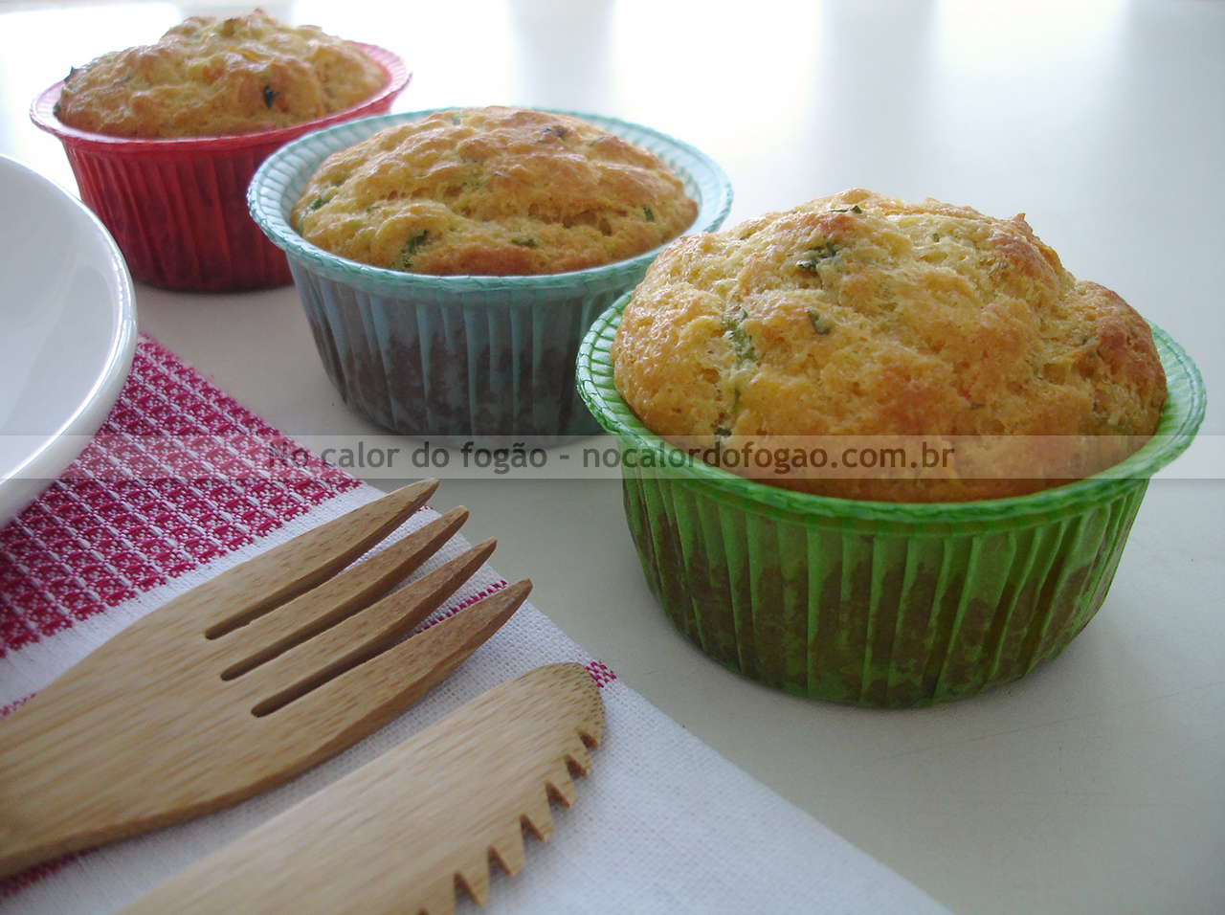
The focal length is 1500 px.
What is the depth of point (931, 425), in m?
0.166
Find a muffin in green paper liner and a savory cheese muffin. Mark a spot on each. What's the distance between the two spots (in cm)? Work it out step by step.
Muffin in green paper liner: at (878, 561), depth ≈ 16.3 cm
Savory cheese muffin: at (892, 346), depth ≈ 17.0 cm
Offset across the image ≈ 2.4 cm
Depth offset = 17.0 - 16.3 = 0.7 cm
Distance = √(offset across the image² + depth offset²) = √(2.4² + 0.7²) = 2.5 cm
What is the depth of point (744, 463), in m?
0.168
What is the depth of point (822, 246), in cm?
18.1
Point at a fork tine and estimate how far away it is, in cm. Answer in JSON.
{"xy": [397, 675], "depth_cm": 16.8}
